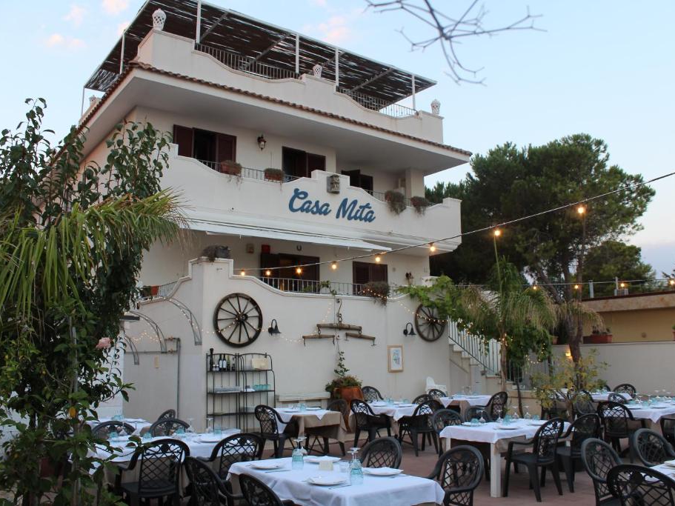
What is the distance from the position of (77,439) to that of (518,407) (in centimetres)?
1190

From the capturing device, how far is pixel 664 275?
32.3 metres

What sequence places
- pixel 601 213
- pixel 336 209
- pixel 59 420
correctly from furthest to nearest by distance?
pixel 601 213 > pixel 336 209 > pixel 59 420

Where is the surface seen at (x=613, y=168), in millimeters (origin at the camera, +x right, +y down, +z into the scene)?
(9942, -3047, 22964)

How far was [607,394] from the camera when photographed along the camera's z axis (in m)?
13.7

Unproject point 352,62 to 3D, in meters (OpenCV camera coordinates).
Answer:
(0.45, -5.69, 19.20)

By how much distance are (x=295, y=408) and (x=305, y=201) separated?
6242 millimetres

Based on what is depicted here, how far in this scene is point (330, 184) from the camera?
16945 millimetres

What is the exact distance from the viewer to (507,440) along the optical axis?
28.8 feet

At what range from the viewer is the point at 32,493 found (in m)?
4.72

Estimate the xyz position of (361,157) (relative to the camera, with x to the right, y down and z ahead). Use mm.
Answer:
(726, -2918, 19598)

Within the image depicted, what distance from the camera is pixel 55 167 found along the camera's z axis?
6007mm

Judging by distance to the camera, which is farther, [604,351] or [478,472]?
[604,351]

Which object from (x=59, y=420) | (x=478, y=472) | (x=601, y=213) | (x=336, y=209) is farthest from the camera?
(x=601, y=213)

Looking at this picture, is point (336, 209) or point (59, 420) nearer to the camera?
point (59, 420)

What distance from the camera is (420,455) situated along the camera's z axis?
1153 cm

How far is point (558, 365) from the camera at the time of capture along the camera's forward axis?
18616 millimetres

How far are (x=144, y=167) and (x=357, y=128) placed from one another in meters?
12.1

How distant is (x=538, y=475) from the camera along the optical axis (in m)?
8.38

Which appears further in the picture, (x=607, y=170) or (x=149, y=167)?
(x=607, y=170)

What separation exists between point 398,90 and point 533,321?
973cm

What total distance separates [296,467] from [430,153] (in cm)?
1458

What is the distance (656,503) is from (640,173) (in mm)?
21061
